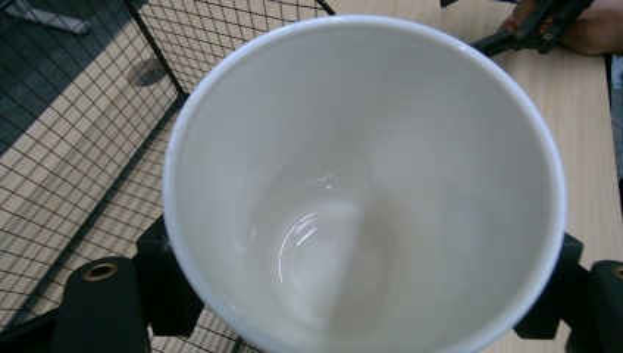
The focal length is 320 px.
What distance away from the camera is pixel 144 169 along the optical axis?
324 mm

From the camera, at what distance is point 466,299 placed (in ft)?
0.20

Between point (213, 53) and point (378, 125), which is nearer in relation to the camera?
point (378, 125)

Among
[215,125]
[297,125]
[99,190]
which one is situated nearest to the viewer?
[215,125]

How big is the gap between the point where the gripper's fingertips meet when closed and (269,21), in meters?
0.39

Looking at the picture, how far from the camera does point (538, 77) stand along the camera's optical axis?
13.96 inches

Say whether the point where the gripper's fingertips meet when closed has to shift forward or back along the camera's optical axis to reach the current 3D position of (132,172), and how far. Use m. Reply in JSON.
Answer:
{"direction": "forward", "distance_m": 0.208}

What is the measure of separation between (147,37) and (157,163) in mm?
121

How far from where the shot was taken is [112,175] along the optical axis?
320mm

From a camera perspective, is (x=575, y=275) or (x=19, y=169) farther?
(x=19, y=169)

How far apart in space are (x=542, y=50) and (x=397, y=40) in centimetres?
31.6

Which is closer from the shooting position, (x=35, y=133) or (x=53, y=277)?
(x=53, y=277)

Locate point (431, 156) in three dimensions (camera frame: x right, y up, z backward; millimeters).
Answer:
(30, 5, -79)

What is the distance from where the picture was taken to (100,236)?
0.29 m

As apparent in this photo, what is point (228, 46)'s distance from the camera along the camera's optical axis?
1.344ft

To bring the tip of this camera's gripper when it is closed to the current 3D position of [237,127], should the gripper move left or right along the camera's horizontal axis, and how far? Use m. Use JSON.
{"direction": "left", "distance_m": 0.026}

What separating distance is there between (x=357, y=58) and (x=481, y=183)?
0.122ft

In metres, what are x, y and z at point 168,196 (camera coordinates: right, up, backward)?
(-0.023, -0.003, -0.051)

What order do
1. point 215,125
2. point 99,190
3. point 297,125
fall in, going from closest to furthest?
point 215,125, point 297,125, point 99,190

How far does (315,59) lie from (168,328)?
0.223 ft

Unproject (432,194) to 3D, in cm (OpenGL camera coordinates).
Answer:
(3.2, -0.5, -8.4)

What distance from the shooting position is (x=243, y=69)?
61 mm

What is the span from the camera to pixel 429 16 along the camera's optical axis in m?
0.41

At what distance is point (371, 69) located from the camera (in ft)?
0.23

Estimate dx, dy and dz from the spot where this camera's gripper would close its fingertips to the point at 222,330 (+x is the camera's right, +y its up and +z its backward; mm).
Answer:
(-79, -112, -134)

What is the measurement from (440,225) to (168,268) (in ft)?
0.22

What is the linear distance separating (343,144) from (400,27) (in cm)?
3.9
